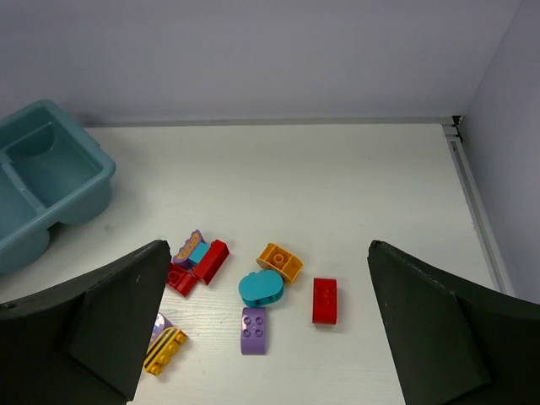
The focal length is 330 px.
Would a small move of the gripper to the camera's right take it farther from the red lego at pixel (325, 287)? Return JSON.
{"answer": "no"}
Relative to the gripper, which way, left or right in the camera view, is the red lego at pixel (325, 287)'s sideways misalignment? Return JSON.
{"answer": "right"}
